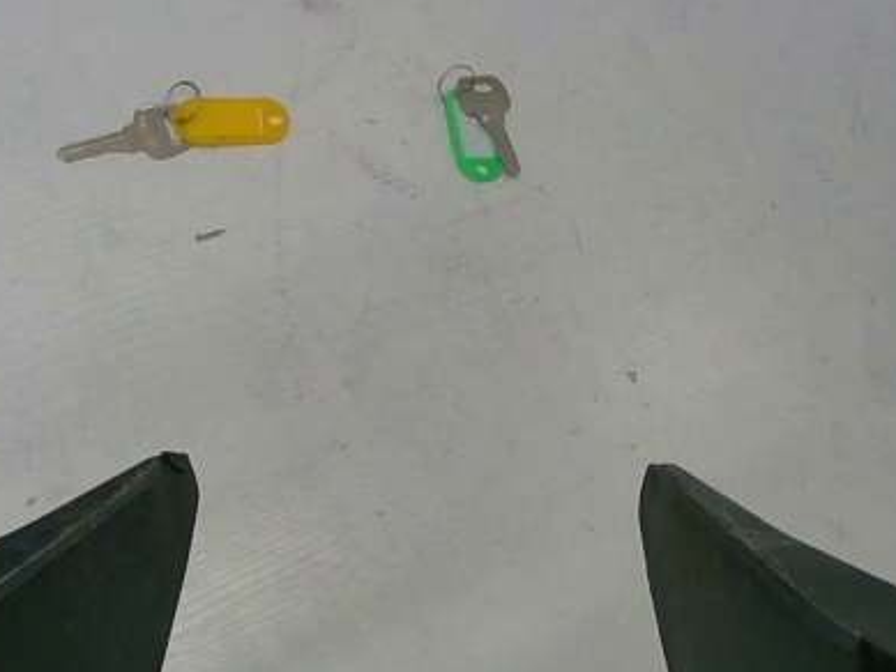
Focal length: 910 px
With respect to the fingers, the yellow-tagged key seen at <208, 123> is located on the left.
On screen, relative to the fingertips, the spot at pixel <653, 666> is lower.
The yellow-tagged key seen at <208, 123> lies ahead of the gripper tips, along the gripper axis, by 9.6 inches.
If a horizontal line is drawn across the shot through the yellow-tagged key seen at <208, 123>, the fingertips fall below it.
